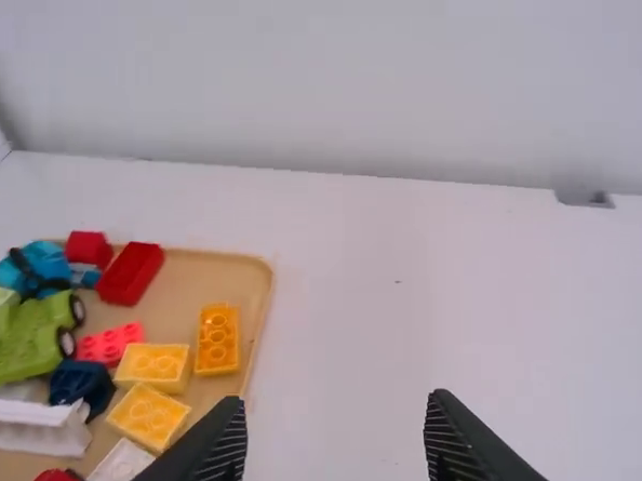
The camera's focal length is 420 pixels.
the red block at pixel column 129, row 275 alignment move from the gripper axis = 187 mm left / 105 mm down
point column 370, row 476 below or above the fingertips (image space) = below
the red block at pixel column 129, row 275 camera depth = 381 mm
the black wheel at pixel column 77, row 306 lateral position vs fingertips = 224 mm left
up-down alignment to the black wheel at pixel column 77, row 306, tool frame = 121 mm down
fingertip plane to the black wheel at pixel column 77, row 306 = 239 mm
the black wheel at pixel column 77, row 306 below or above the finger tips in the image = above
